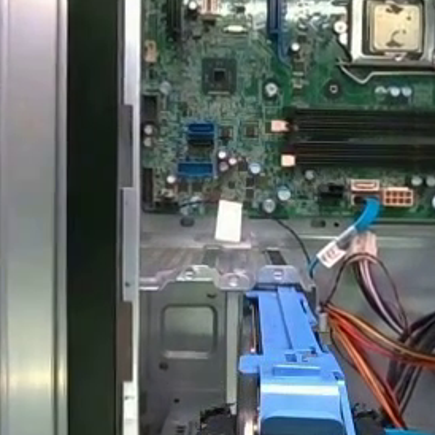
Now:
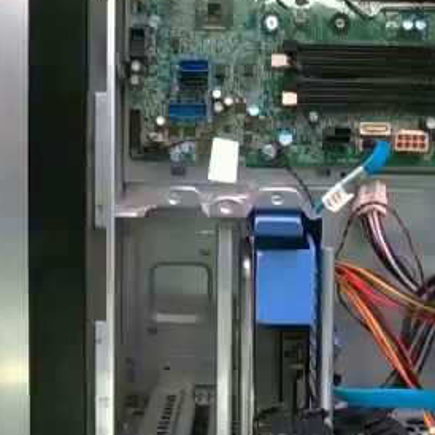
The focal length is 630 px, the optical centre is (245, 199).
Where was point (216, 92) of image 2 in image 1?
[221, 153]
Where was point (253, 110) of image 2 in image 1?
[254, 168]
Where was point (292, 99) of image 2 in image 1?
[290, 160]
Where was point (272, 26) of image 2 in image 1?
[272, 91]
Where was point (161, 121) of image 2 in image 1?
[171, 179]
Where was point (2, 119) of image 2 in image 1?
[25, 173]
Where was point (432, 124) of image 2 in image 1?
[417, 181]
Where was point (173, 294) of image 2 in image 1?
[182, 333]
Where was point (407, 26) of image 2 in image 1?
[394, 91]
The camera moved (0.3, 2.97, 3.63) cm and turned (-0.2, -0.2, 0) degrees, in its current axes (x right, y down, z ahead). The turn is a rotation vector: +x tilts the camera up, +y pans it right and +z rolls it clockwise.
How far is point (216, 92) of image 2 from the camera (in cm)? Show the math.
Match in image 1: (221, 153)
Lens distortion: small
Without the rotation = (221, 153) rotated by (0.2, 0.2, 0) degrees = (223, 151)
Shift in y = 151 − 92 = 59 px
Pixels from centre = 151 − 199 = -48 px
Depth = (focal length × move down − pixels from centre × move ahead) / shift = (630 × 2.97 − (-48) × 3.63) / 59 = (1871.1 − (-174.24)) / 59 = 2045.34 / 59 = 34.7 cm
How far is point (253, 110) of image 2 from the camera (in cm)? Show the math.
Match in image 1: (254, 168)
Lens distortion: small
Without the rotation = (254, 168) rotated by (0.2, 0.2, 0) degrees = (256, 166)
Shift in y = 166 − 110 = 56 px
Pixels from centre = 166 − 199 = -33 px
Depth = (focal length × move down − pixels from centre × move ahead) / shift = (630 × 2.97 − (-33) × 3.63) / 56 = (1871.1 − (-119.79)) / 56 = 1990.89 / 56 = 35.6 cm
